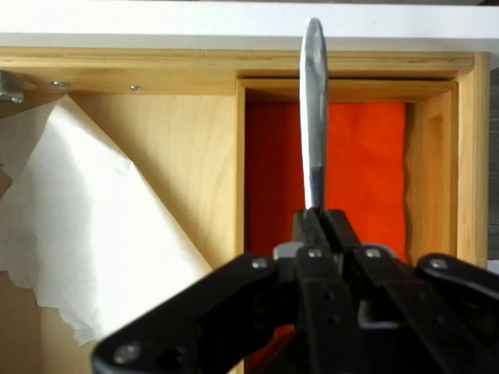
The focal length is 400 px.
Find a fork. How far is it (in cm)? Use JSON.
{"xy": [314, 109], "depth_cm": 15.9}
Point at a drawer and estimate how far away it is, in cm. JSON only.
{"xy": [473, 163], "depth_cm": 25.9}
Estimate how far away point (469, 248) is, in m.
0.26
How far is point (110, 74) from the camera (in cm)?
26.4
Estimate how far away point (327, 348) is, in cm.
7.8
